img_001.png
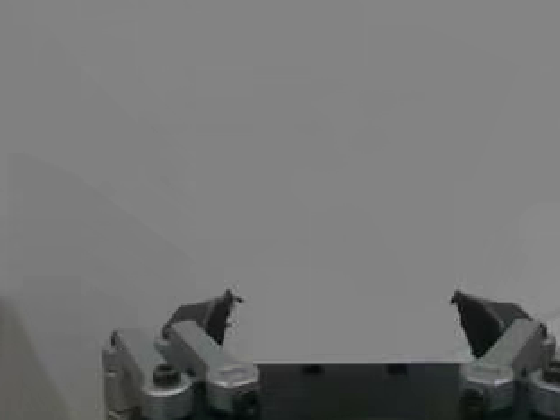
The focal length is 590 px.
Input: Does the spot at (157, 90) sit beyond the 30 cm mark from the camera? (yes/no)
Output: yes
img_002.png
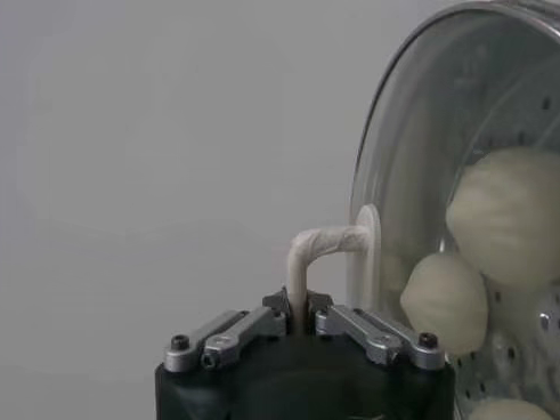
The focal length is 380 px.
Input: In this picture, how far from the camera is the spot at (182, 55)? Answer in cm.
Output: 51.1
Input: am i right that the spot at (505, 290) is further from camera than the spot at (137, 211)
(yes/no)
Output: no
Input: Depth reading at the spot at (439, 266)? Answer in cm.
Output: 27.7
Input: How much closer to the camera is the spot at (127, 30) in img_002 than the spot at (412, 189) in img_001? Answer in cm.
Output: 15.4
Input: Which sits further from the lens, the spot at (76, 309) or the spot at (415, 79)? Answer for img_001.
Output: spot at (76, 309)
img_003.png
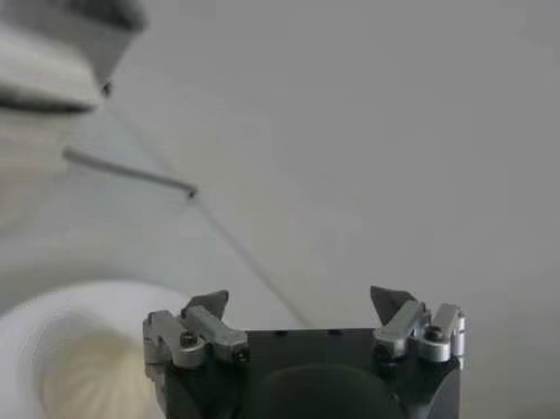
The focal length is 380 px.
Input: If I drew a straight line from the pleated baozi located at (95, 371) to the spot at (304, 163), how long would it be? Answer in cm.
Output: 37.8
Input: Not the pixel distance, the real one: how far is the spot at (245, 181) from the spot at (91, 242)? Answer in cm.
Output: 24.9
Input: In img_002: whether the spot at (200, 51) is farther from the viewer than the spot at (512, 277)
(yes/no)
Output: yes
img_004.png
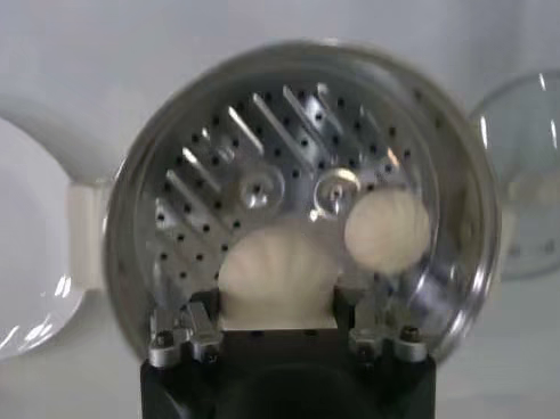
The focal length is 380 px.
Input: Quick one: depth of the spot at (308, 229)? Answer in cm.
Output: 35.3
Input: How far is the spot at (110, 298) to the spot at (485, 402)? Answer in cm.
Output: 66.2
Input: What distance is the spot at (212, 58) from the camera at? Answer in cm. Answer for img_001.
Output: 63.7
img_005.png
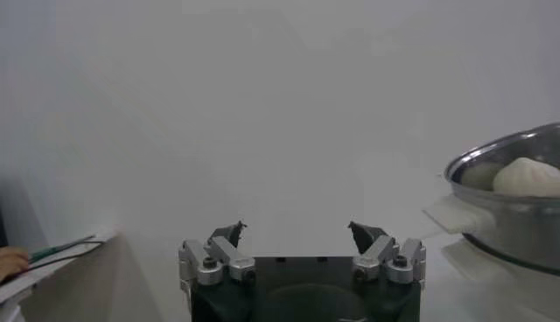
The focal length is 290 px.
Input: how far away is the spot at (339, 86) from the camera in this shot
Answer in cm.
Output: 63.8
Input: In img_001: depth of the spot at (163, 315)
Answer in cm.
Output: 72.2
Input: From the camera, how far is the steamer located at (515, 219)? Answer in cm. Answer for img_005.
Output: 27.2
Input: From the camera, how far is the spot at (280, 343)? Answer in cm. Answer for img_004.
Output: 16.0
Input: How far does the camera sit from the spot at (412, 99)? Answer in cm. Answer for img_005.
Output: 64.0
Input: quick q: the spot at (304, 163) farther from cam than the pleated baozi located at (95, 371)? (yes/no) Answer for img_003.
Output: yes
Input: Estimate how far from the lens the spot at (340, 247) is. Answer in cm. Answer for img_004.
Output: 36.2
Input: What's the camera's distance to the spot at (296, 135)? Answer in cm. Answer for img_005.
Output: 65.8
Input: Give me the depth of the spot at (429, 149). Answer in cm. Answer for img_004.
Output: 34.6
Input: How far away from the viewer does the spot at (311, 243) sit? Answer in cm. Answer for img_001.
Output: 68.3
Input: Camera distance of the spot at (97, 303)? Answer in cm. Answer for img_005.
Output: 74.1
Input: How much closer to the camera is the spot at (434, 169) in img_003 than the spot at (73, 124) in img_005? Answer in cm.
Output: 17.0
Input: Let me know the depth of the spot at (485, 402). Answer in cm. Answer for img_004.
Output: 64.2
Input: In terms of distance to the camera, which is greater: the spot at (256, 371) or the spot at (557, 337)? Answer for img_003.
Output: spot at (557, 337)
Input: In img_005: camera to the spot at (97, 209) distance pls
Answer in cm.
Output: 69.7
